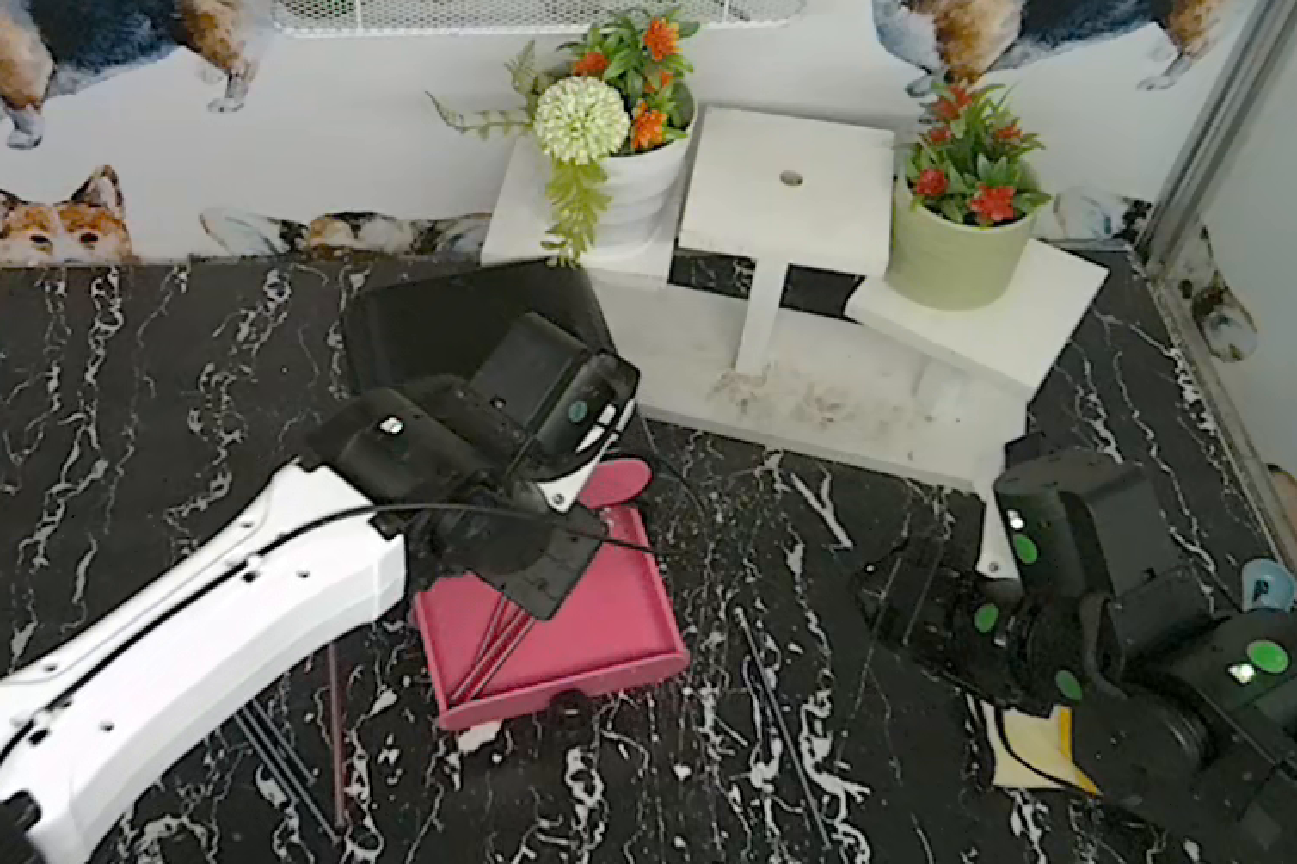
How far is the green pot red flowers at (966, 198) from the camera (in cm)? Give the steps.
True size ≈ 9.9 cm
Edges: (894, 183), (1038, 212)
Size in pixels = sqrt((1038 - 894)^2 + (212 - 183)^2) = 147 px
Focal length ≈ 1290 px
Depth = focal length * true size / size in pixels = 1290 * 9.9 / 147 = 86.9 cm
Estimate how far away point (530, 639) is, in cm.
90.4
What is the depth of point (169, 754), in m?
0.485
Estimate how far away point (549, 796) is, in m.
0.904
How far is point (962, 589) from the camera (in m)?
0.695
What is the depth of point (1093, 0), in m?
1.082
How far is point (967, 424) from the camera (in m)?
1.099
